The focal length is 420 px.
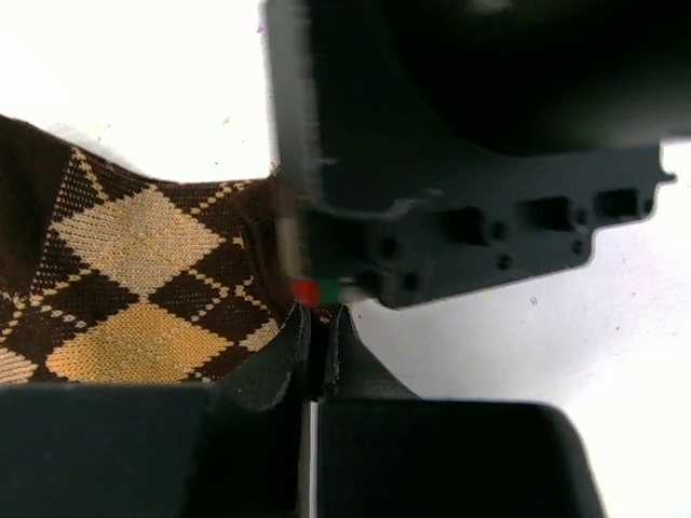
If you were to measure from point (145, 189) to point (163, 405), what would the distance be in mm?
140

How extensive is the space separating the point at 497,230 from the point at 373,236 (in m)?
0.022

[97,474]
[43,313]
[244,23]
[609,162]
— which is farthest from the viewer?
[244,23]

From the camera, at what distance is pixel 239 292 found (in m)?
0.158

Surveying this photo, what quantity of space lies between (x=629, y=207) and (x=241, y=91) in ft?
0.468

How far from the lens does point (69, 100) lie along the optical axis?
0.155 metres

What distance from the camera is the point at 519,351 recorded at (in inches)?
7.11

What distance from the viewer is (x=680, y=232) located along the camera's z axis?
0.671 ft

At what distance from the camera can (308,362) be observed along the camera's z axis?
91 mm

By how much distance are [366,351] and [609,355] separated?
0.148 metres

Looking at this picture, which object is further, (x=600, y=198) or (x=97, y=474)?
(x=600, y=198)

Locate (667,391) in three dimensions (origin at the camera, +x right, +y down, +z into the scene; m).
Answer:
(0.150, 0.060, 0.193)

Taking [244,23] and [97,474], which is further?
[244,23]

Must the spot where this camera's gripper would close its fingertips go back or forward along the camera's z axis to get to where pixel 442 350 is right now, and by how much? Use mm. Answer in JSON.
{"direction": "forward", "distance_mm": 24}

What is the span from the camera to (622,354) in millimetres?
191

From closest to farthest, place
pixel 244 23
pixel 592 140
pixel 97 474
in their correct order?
pixel 97 474
pixel 592 140
pixel 244 23

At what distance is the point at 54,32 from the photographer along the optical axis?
0.514 ft

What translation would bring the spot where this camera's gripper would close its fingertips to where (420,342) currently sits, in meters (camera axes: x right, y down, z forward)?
(0.037, 0.015, 0.023)

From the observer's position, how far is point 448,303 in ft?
0.578

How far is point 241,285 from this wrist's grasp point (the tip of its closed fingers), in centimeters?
3.5

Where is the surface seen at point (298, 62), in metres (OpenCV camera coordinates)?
(-0.005, -0.023, 0.049)

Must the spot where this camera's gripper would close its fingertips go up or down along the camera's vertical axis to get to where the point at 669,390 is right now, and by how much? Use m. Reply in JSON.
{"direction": "down", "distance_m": 0.042}

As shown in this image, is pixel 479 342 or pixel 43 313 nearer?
pixel 43 313

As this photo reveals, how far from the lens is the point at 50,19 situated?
0.157 meters

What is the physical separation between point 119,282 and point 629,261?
0.721 ft

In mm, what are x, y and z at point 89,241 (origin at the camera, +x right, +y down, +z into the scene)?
(-89, -7, 147)

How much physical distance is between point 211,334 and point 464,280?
0.363ft
